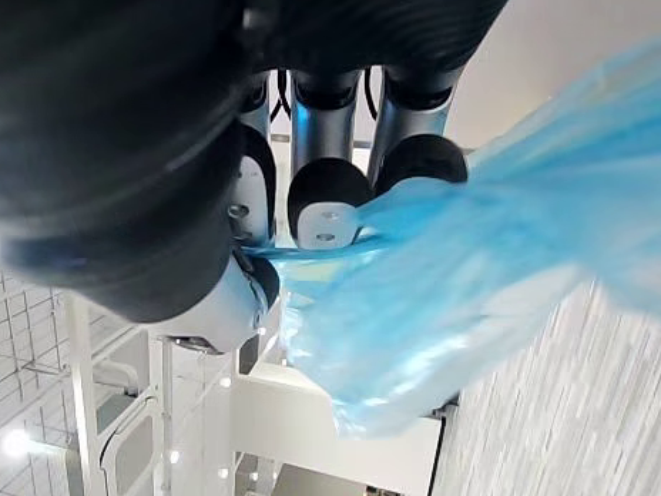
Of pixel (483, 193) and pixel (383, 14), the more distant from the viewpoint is pixel (483, 193).
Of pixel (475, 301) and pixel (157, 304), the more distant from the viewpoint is pixel (475, 301).
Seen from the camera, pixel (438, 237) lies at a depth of 114mm.
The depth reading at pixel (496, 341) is 123mm.
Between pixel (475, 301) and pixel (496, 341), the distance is 13mm.
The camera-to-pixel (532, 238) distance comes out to 113mm.
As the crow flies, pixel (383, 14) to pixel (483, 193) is 60mm.
